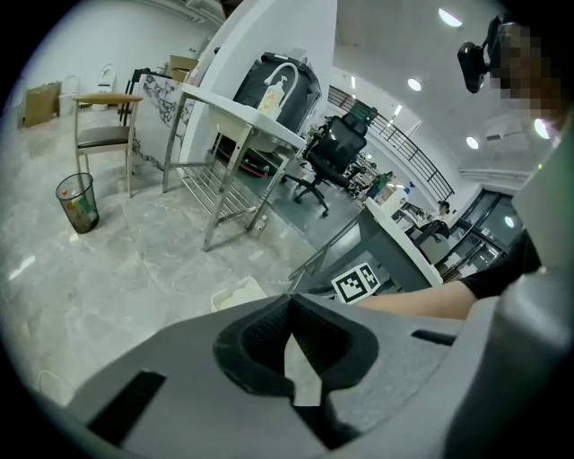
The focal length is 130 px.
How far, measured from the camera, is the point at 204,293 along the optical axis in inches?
24.21

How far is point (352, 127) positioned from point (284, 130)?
4.536 ft

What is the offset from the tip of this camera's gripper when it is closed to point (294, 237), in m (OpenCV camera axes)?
(0.038, 0.013, 0.883)

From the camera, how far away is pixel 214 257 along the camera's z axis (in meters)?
0.794

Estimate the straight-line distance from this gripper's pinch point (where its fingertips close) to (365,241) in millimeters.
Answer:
349

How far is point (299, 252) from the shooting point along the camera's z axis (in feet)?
3.344

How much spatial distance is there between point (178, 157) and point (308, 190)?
139.2cm

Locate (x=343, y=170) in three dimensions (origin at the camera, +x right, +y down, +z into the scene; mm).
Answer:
(683, -718, 1552)

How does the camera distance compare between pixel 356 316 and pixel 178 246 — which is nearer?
pixel 356 316

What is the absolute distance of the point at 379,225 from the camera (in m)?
0.339

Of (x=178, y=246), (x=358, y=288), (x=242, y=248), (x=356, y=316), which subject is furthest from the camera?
(x=242, y=248)

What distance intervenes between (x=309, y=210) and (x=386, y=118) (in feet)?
20.413

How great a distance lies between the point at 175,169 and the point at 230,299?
0.997 metres

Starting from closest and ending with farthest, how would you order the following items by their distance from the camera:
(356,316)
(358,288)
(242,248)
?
(356,316), (358,288), (242,248)

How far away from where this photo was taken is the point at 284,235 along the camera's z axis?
40.31 inches

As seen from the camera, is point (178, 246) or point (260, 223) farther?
point (260, 223)

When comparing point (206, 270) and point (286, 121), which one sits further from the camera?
point (286, 121)

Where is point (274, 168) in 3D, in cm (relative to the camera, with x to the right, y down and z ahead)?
(-14.6, -64.2, 139.5)

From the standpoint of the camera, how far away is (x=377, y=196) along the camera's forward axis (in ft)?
12.921

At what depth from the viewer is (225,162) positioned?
1.085 m

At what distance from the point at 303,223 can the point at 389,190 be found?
5.294 m

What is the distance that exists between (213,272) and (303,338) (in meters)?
0.810

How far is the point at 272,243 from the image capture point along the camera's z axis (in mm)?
1103

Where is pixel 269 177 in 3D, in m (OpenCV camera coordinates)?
(-0.198, -0.529, 1.369)

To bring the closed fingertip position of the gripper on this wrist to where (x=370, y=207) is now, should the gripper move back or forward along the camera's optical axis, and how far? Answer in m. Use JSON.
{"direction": "forward", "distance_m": 0.395}

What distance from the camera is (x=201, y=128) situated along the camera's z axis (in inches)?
34.44

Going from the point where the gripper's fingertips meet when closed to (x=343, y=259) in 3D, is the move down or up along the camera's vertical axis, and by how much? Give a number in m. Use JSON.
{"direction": "down", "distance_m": 0.053}
